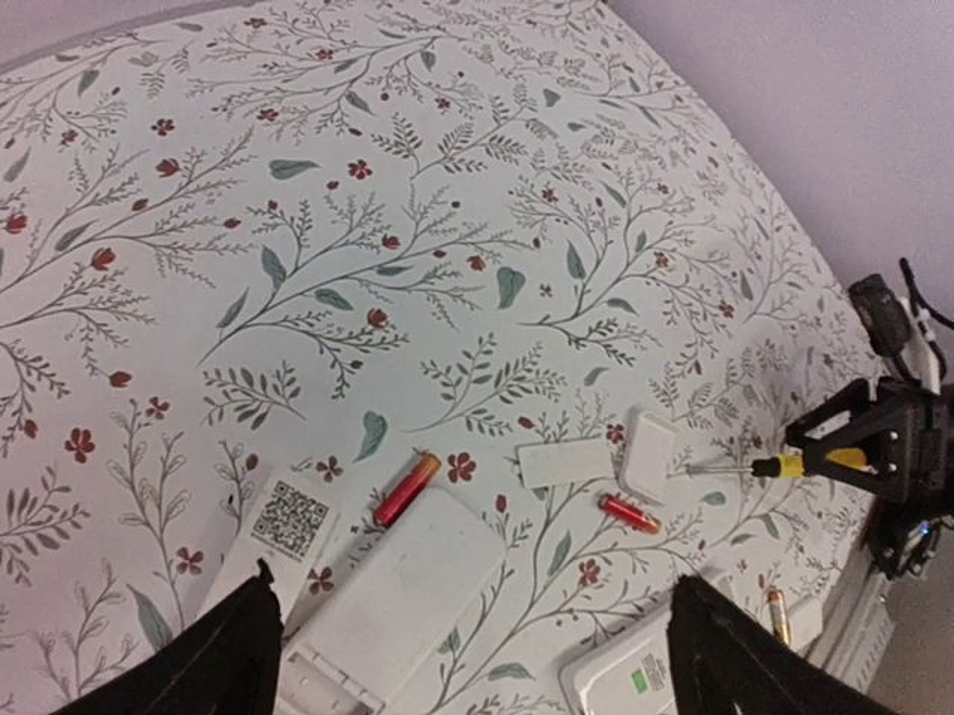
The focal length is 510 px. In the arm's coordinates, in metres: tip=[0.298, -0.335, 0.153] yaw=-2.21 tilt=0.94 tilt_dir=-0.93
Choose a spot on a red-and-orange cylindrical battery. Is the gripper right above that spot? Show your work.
Red-and-orange cylindrical battery: at (409, 487)
Where the gripper would land: (366, 585)
Error right in the image ≈ 0.021 m
Error up in the image ≈ 0.048 m
Image right, in the arm's axes = (cos(yaw), sin(yaw)) = (cos(-2.21), sin(-2.21)) = (-0.597, -0.803)
Image up, in the arm's axes = (-sin(yaw), cos(yaw)) = (0.803, -0.597)
Move = error right × image right + error up × image up = 0.021 × (-0.597, -0.803) + 0.048 × (0.803, -0.597) = (0.026, -0.046) m
Target = tip + move = (0.298, -0.335) + (0.026, -0.046) = (0.324, -0.381) m
Distance to move = √(0.026² + (-0.046)²) = 0.053 m
Lined up (within 0.02 m)? 0.053 ≥ 0.02, so no
